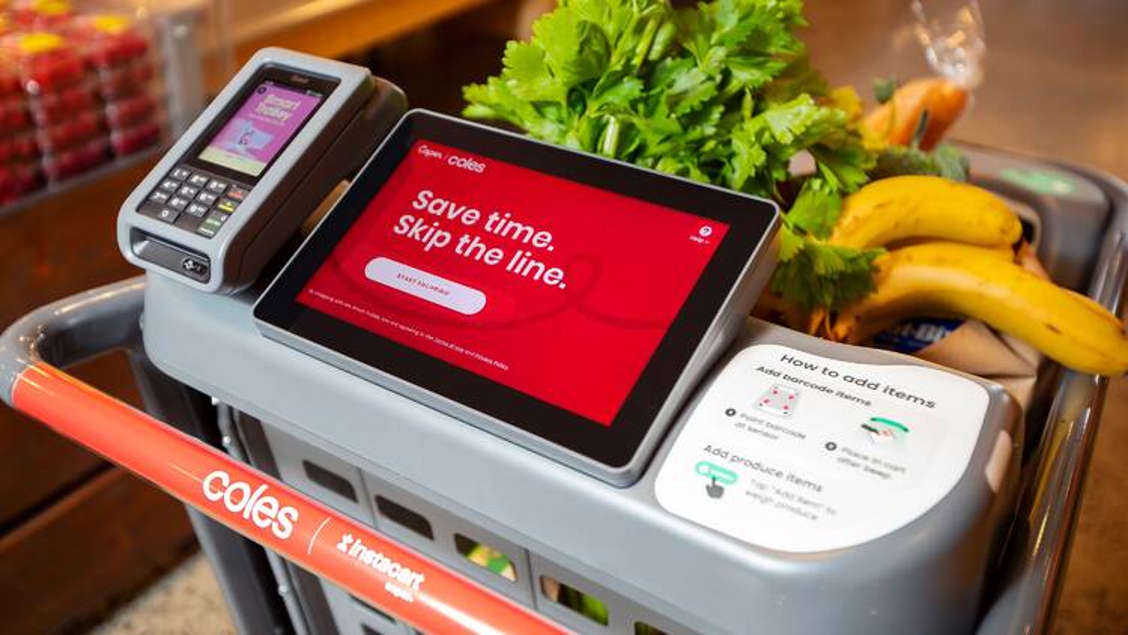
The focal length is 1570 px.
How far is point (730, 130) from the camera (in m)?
0.929
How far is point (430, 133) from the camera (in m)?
0.929
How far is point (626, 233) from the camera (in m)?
0.846
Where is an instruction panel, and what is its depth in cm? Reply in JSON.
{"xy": [820, 447], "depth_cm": 77.1}
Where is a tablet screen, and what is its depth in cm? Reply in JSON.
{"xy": [525, 286], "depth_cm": 85.3}
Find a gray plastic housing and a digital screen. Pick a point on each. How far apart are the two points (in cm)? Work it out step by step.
Gray plastic housing: at (274, 187), depth ≈ 89.9 cm
Digital screen: at (516, 276), depth ≈ 85.8 cm
Offset across the image ≈ 14.9 cm
Depth offset = 89.9 - 85.8 = 4.1 cm
Distance = √(offset across the image² + depth offset²) = √(14.9² + 4.1²) = 15.5 cm
